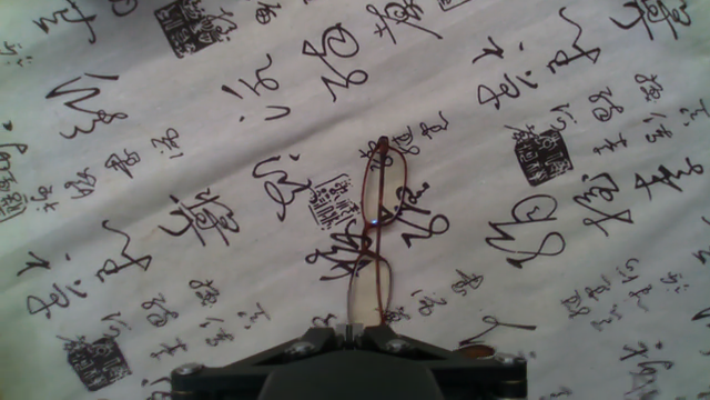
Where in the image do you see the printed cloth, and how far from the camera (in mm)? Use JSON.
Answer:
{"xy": [134, 167], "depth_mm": 311}

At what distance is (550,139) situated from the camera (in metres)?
0.320

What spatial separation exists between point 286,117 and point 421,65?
0.090 metres

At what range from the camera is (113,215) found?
31.3 centimetres

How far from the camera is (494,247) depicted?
0.326 metres

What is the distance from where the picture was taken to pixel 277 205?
31.7 centimetres

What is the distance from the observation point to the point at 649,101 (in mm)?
321

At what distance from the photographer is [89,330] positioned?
0.319m

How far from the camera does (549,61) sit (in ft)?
1.038

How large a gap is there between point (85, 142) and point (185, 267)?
0.097 meters

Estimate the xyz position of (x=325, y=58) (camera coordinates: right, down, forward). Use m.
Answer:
(-0.020, -0.085, 0.310)

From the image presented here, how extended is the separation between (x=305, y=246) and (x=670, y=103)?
0.820 feet

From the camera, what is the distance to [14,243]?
0.311 m

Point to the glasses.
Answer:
[376, 228]

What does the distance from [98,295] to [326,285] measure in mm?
143

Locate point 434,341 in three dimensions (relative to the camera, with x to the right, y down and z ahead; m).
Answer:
(0.050, 0.096, 0.330)
